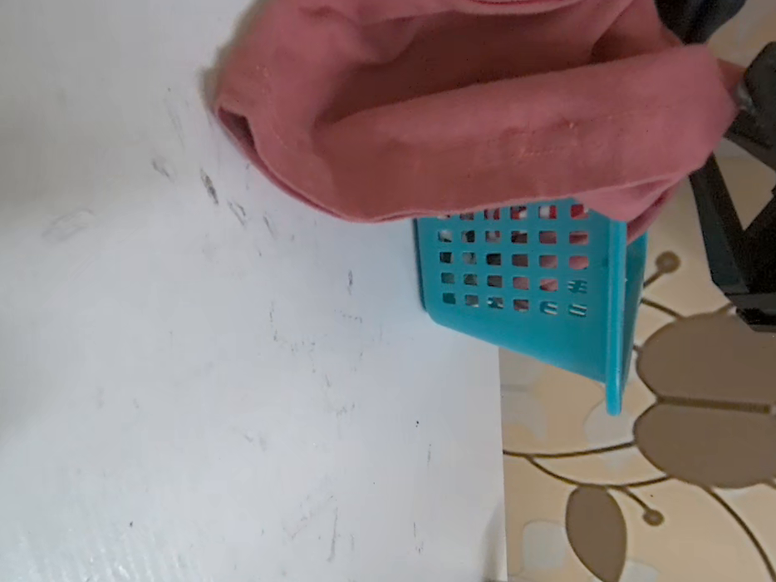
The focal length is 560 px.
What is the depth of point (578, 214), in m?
0.244
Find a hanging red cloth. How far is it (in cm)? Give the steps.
Position in the image: (469, 105)
Endpoints: (284, 189), (660, 21)
Apparent span = √((660 − 284)² + (189 − 21)²) = 412 px
Real span ≈ 14.5 cm
Depth = focal length × real span / apparent span = 560 × 14.5 / 412 = 19.7 cm
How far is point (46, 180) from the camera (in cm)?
12.5
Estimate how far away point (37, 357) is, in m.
0.126
